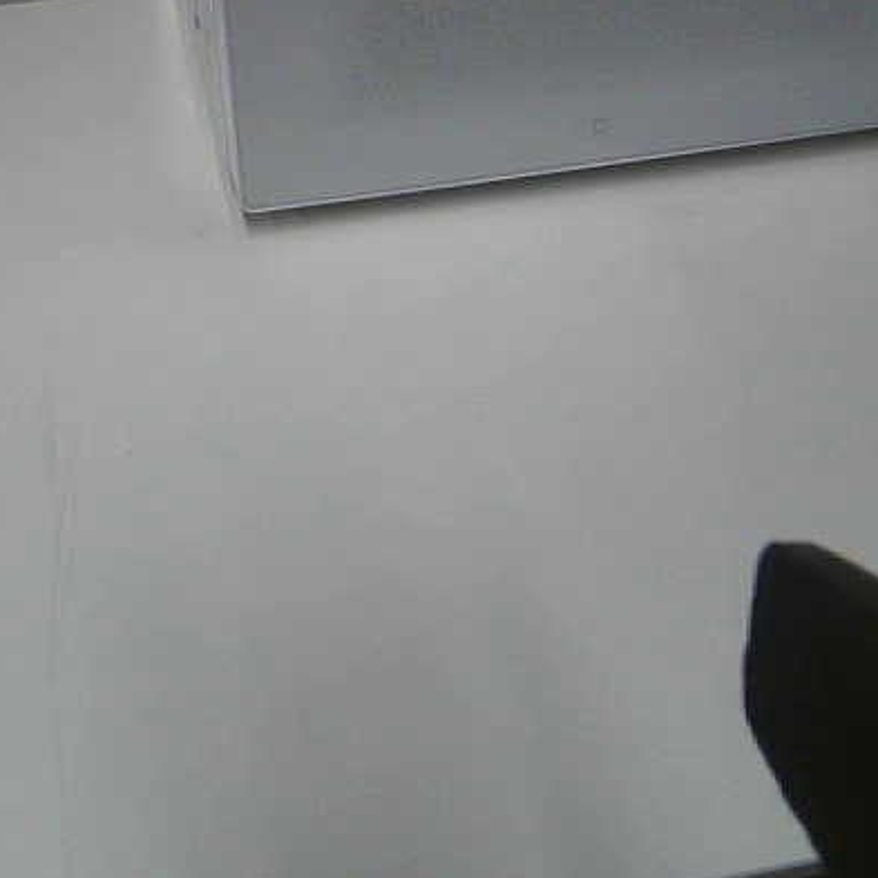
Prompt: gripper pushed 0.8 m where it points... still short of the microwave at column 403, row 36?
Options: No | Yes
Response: No

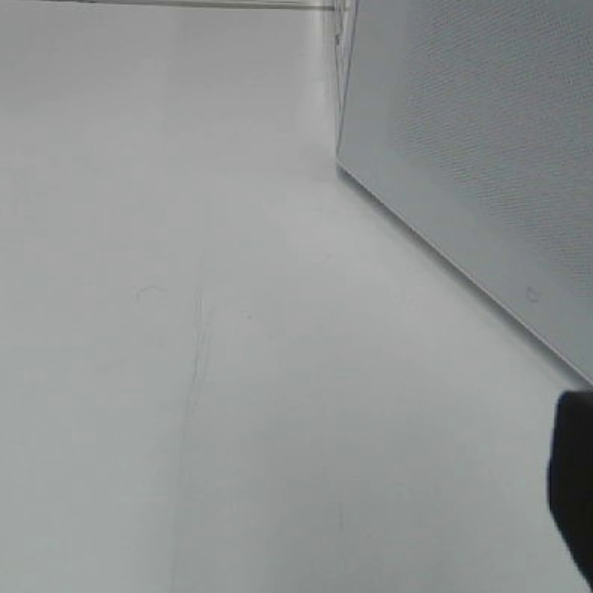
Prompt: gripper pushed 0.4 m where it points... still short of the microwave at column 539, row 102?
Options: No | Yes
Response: No

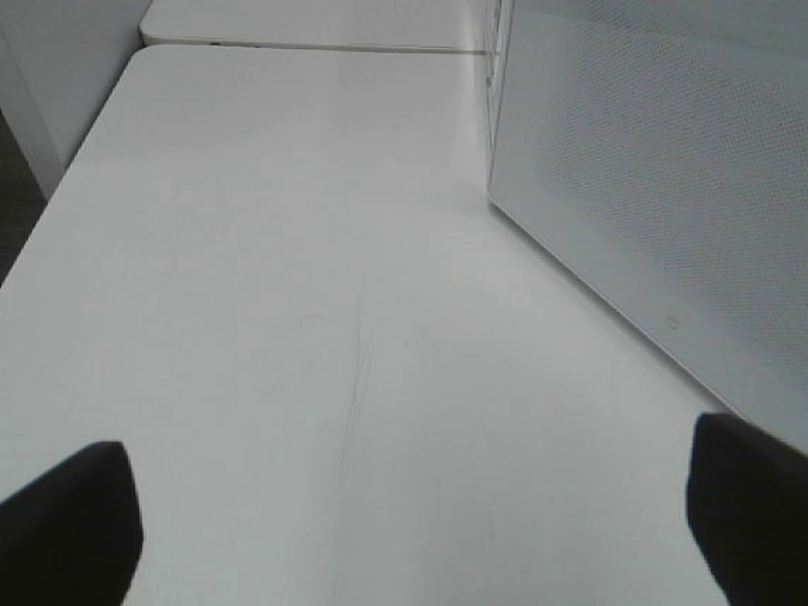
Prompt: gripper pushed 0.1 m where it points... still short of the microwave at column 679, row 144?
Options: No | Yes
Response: Yes

